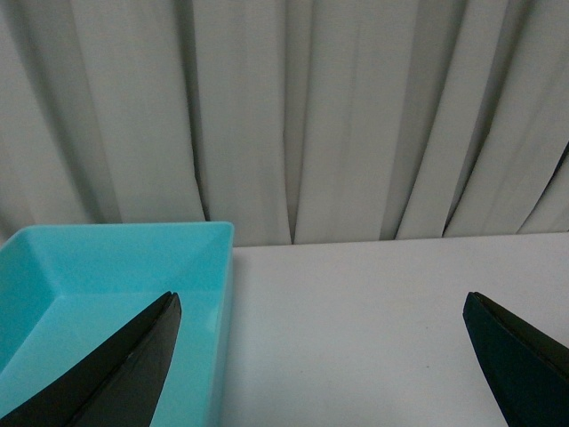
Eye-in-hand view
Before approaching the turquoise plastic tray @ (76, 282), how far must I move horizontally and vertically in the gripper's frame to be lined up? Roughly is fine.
left: 27 cm; down: 22 cm
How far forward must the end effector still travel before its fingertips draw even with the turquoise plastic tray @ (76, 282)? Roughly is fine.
27 cm
